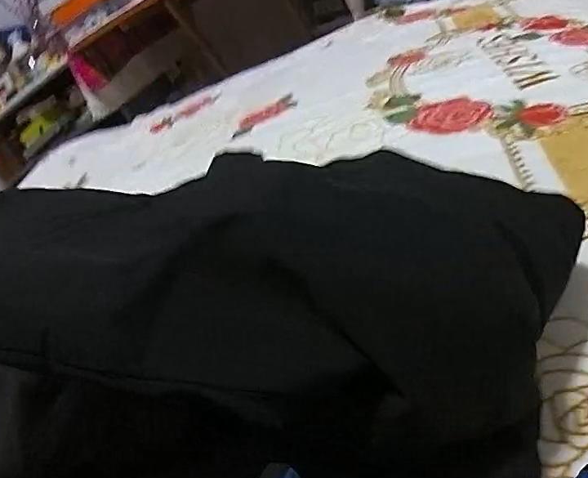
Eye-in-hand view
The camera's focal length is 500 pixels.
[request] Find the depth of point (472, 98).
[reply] Around 52 centimetres.
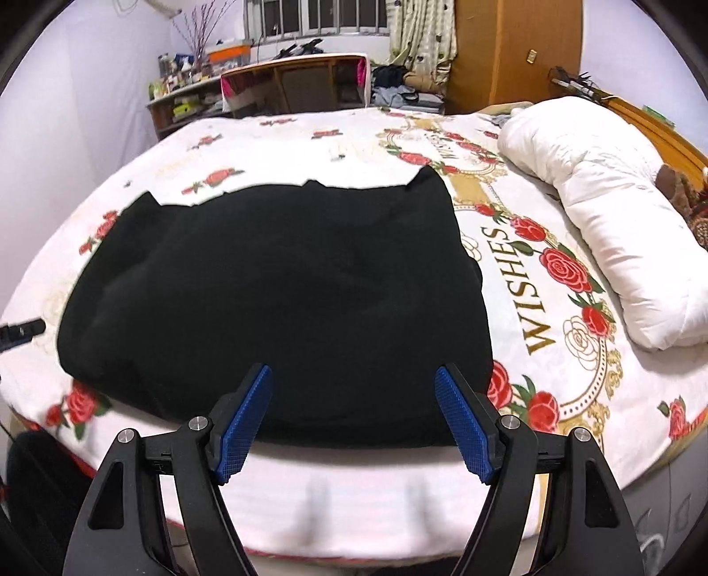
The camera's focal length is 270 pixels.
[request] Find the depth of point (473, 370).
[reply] Around 20 centimetres.
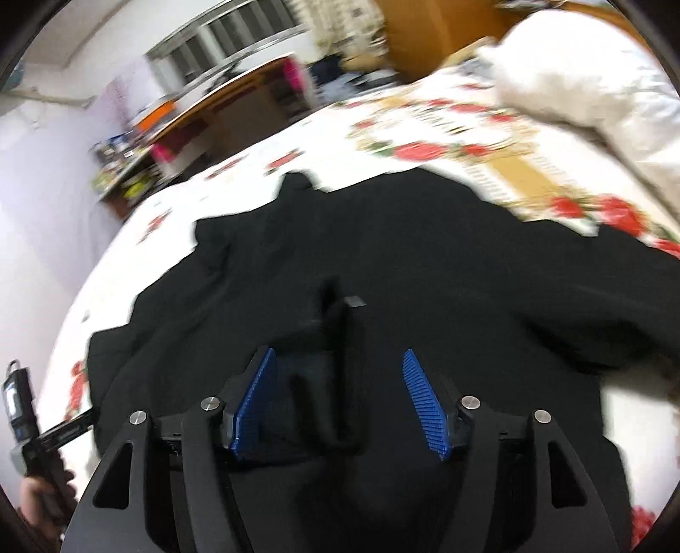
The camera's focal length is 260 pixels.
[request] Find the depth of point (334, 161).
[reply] Around 48 centimetres.
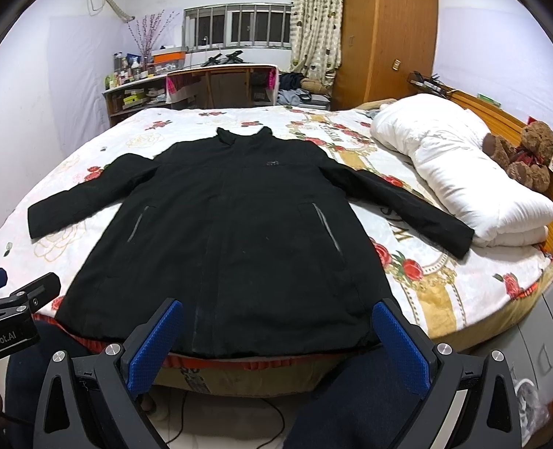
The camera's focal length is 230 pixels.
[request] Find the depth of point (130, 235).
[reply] Around 35 centimetres.
